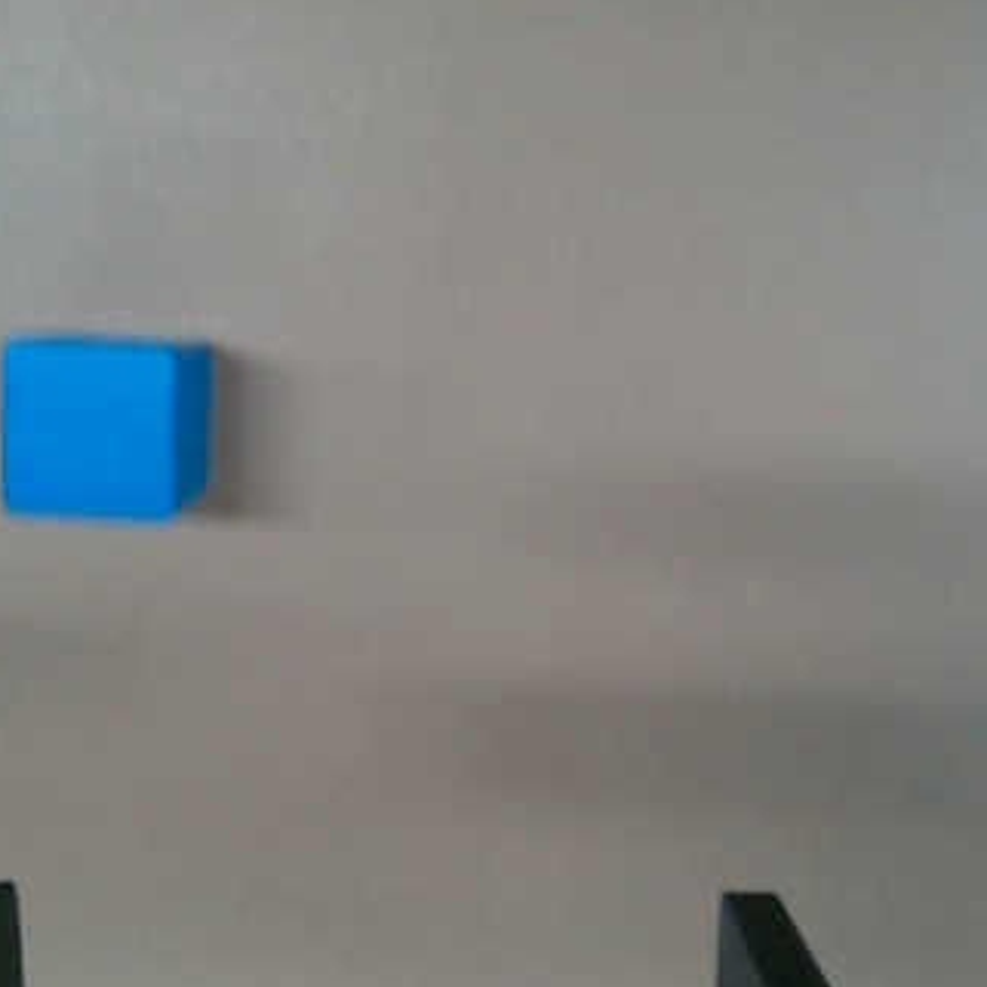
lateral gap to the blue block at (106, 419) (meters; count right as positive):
-0.083
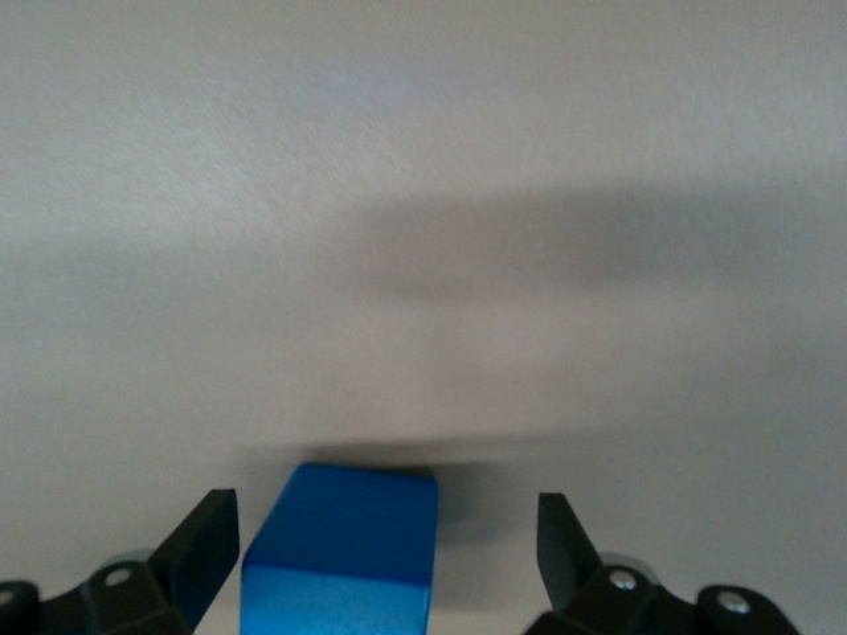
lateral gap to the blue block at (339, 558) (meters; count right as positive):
-0.012
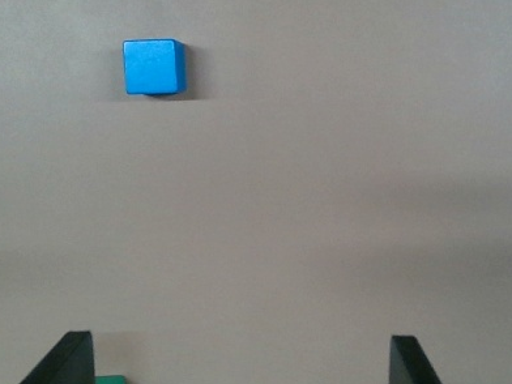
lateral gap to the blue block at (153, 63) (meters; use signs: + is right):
-0.101
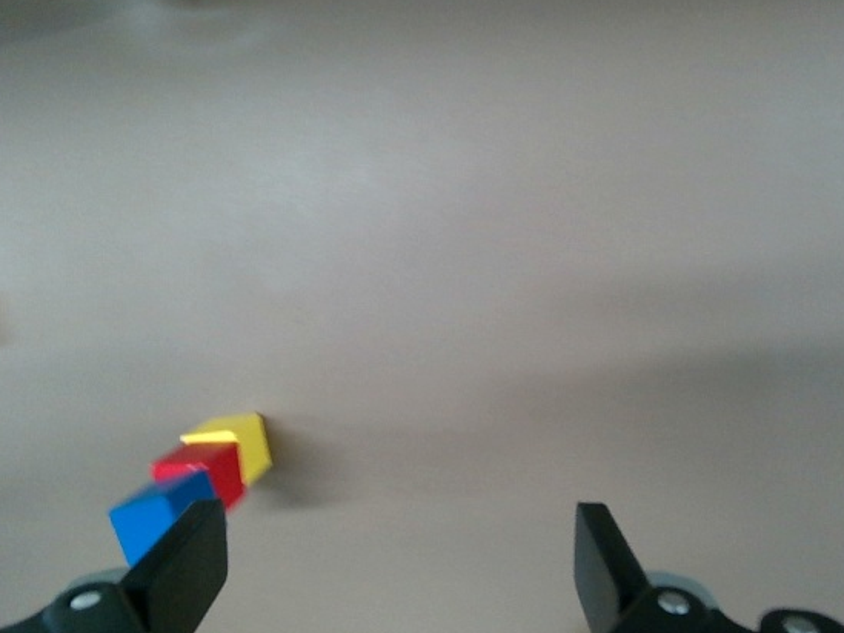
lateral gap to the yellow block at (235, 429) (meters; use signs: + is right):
-0.162
